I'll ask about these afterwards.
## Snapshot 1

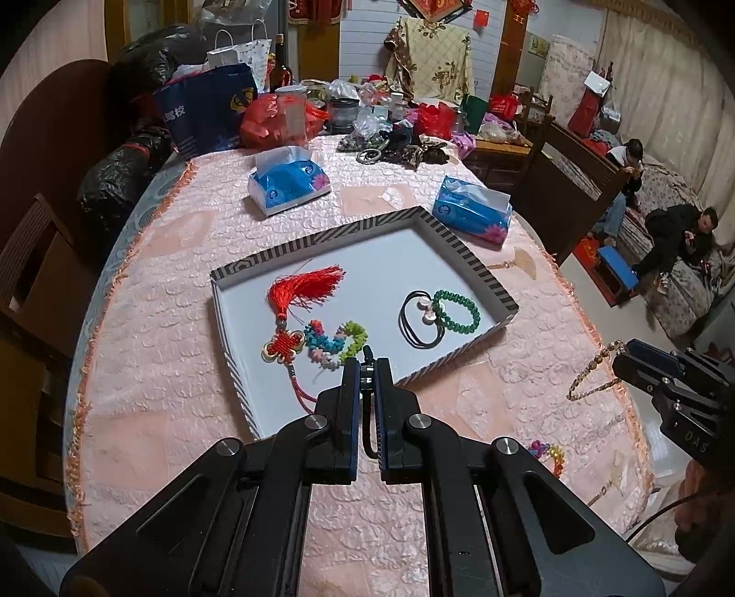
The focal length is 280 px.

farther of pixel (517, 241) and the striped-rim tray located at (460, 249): Pixel (517, 241).
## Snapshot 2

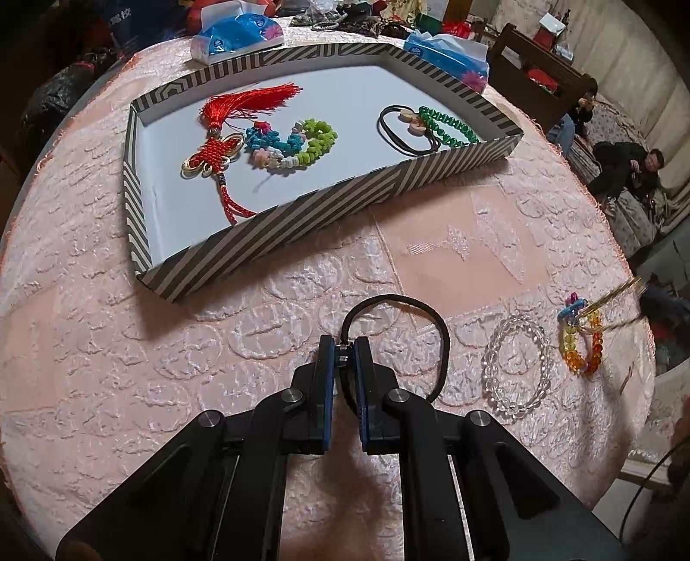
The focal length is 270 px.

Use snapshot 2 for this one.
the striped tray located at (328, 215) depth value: 14.3 cm.
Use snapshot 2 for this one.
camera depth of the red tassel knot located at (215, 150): 16.2 cm.
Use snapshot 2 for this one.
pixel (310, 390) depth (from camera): 8.2 cm.
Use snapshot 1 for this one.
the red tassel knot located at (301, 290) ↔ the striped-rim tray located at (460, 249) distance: 22.7 cm.
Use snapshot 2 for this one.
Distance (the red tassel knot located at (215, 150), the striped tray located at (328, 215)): 10.6 cm.
